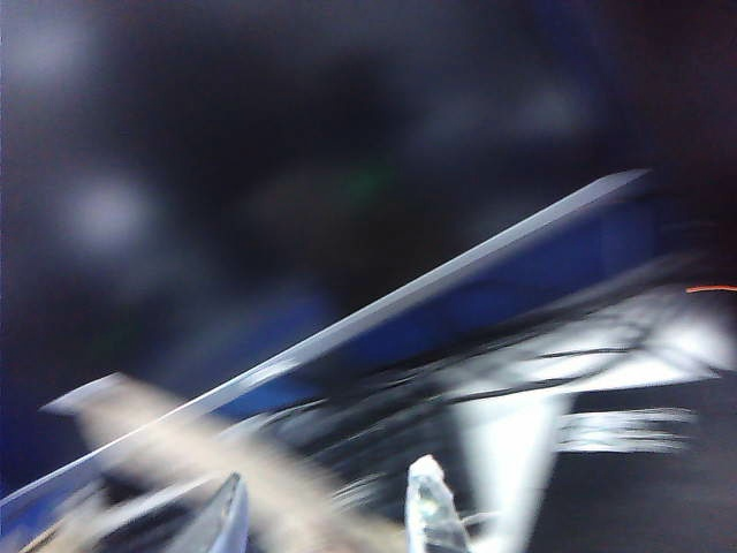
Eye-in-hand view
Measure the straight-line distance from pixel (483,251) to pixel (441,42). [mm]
Straight line: 146 millimeters.
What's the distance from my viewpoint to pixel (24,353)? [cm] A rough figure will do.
43 centimeters.
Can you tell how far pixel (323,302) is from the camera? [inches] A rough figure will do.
About 16 inches.
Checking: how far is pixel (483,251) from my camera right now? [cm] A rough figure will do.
I'd estimate 39 centimeters.
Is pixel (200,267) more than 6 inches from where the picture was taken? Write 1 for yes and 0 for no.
1
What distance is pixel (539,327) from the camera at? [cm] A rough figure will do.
About 51 centimeters from the camera.
